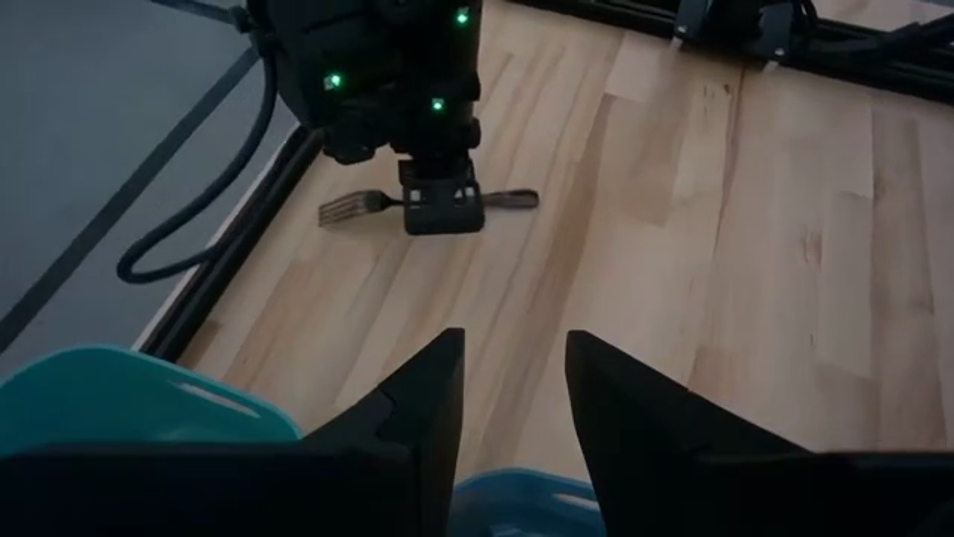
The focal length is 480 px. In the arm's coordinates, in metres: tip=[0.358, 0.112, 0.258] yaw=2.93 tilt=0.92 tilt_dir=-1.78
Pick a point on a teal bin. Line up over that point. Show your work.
Teal bin: pixel (100, 394)
Where the gripper would land: (498, 500)
Offset right in the picture: about -0.236 m
Offset up in the picture: about 0.048 m
Picture right, in the arm's axes = (cos(yaw), sin(yaw)) = (cos(2.93), sin(2.93)) = (-0.978, 0.210)
Picture up, in the arm's axes = (-sin(yaw), cos(yaw)) = (-0.210, -0.978)
Move = offset right * picture right + offset up * picture up = -0.236 * (-0.978, 0.210) + 0.048 * (-0.210, -0.978) = (0.221, -0.097) m
Target = tip + move = (0.358, 0.112) + (0.221, -0.097) = (0.579, 0.015) m
Distance to move = sqrt(0.221^2 + (-0.097)^2) = 0.241 m
Lined up before moving (within 0.02 m)? 0.241 >= 0.02, so no
